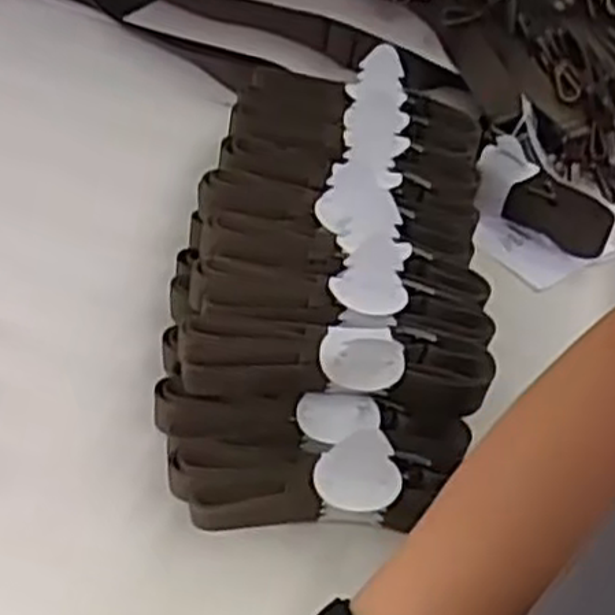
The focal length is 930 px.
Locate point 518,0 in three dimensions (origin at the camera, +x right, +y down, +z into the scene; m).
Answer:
(0.187, -0.272, 0.823)

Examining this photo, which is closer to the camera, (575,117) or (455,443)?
(455,443)

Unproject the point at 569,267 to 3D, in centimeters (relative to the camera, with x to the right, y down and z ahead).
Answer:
(21.4, -3.3, 76.5)

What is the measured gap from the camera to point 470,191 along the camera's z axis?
70.7cm

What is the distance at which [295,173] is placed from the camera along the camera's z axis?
68.0cm

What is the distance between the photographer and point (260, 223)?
626 mm

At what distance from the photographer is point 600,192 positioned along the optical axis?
832mm

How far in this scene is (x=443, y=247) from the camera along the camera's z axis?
649 millimetres

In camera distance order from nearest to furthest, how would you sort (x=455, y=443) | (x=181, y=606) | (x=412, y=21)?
(x=181, y=606), (x=455, y=443), (x=412, y=21)

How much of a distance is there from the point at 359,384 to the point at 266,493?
0.285 feet

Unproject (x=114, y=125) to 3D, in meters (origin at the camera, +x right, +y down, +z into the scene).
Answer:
(-0.178, -0.168, 0.852)

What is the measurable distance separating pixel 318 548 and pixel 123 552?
114 millimetres

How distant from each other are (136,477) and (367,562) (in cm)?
15.5

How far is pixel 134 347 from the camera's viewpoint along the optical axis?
65.2cm

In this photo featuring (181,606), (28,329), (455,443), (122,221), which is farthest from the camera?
(122,221)

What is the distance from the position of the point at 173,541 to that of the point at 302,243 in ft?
0.69

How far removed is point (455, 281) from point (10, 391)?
309mm

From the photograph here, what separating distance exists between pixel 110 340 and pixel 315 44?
38.6 cm

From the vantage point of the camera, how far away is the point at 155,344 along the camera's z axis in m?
0.65

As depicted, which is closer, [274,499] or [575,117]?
[274,499]

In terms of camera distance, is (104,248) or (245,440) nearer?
(245,440)

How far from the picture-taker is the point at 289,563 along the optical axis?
0.55 metres

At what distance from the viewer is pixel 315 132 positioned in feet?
2.35
